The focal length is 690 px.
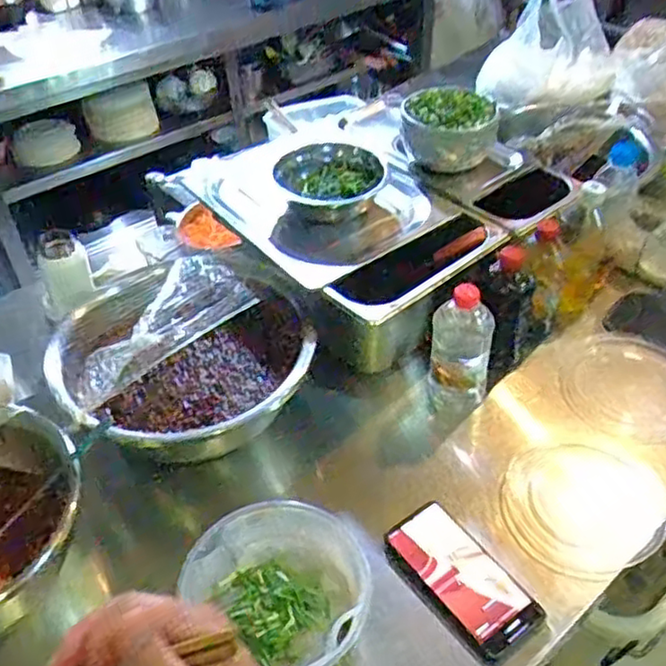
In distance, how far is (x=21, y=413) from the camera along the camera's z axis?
0.77 m

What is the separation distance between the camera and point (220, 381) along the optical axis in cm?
84.0

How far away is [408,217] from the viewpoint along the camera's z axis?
3.117 feet

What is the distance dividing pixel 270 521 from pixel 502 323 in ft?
1.40

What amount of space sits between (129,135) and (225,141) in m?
0.35

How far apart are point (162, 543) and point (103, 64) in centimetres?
203.3

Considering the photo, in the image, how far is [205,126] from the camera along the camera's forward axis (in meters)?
2.46

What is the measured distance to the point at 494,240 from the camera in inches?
35.72

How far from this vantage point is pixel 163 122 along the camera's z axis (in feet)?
8.09

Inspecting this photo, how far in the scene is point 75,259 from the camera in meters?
1.01

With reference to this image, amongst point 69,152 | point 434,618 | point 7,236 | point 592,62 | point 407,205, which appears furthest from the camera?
point 69,152

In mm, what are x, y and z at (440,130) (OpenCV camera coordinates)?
(152, -287, 984)

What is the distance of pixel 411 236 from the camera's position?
884mm

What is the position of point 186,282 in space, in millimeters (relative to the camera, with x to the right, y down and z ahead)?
(-191, -66, 904)

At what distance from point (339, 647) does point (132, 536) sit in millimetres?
362

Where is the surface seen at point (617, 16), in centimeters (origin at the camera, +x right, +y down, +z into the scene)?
(82.2, -91.3, 200.5)

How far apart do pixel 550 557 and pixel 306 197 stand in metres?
0.56

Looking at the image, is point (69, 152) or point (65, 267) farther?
point (69, 152)

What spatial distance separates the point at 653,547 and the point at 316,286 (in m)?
0.47

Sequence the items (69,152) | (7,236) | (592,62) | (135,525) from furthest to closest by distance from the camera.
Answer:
(69,152)
(7,236)
(592,62)
(135,525)

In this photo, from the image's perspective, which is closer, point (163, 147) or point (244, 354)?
point (244, 354)

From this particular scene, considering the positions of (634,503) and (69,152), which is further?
(69,152)

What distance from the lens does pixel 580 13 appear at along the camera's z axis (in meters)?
1.75
